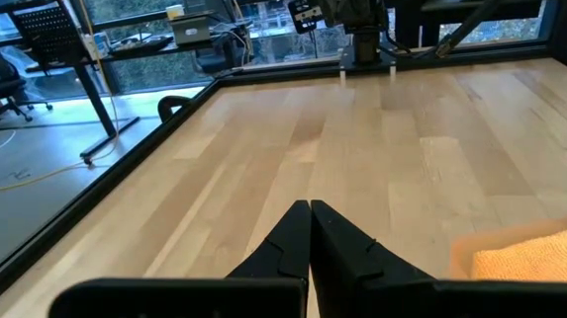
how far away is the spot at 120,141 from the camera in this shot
Approximately 284.2 centimetres
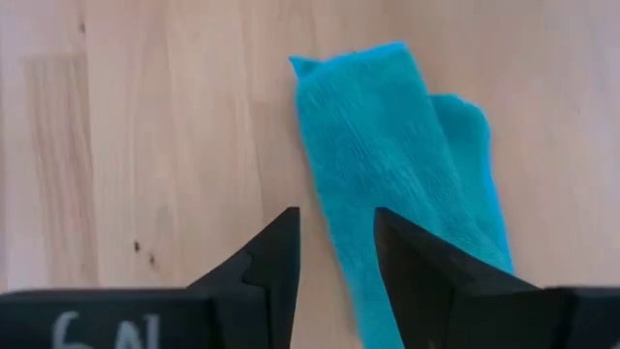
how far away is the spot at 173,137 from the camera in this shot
Approximately 18.7 centimetres
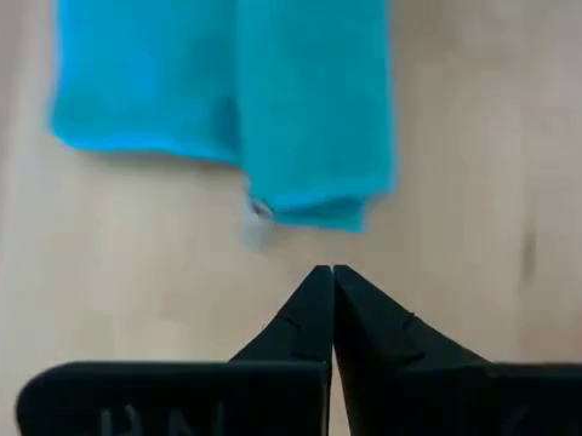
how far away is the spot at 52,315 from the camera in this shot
Approximately 17.4 centimetres
